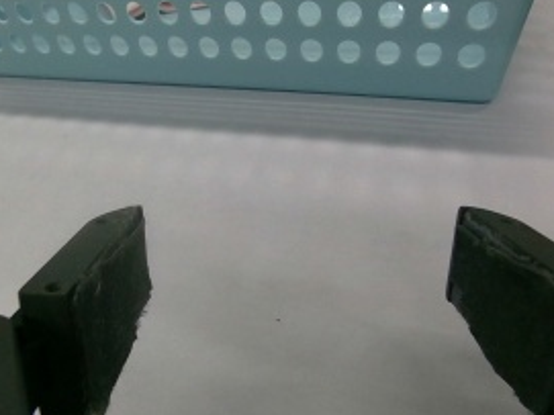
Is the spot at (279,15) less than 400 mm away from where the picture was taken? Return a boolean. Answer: True
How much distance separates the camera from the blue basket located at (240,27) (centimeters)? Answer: 17.9
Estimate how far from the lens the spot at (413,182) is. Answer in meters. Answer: 0.158
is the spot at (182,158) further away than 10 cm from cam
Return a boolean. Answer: True
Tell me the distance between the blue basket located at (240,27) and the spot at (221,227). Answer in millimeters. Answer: 84
